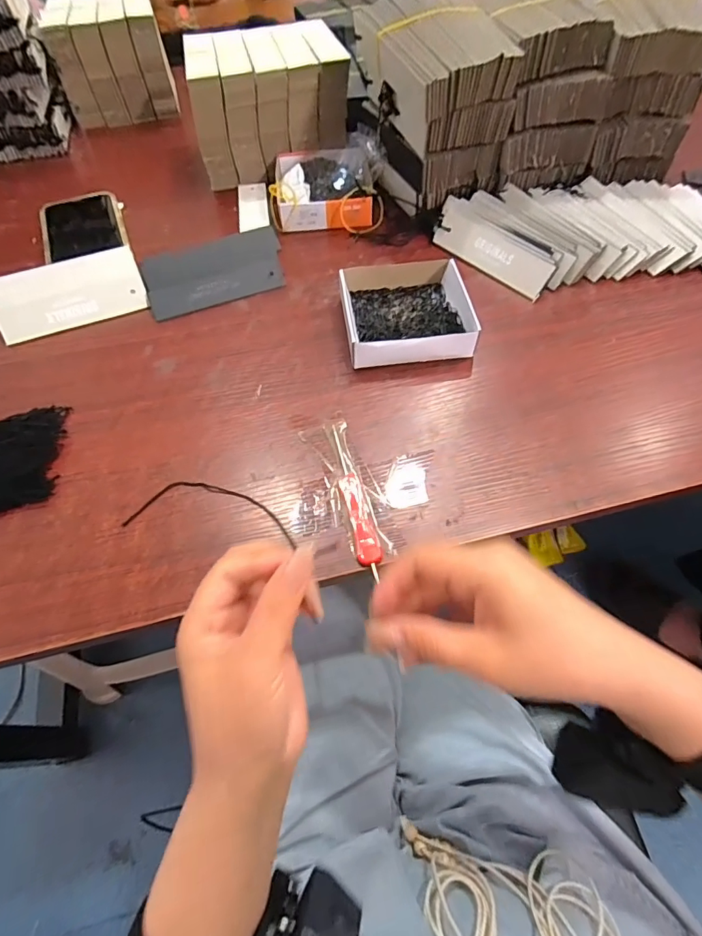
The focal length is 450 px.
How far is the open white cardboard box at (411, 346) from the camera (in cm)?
39.6
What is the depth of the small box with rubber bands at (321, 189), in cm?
49.4
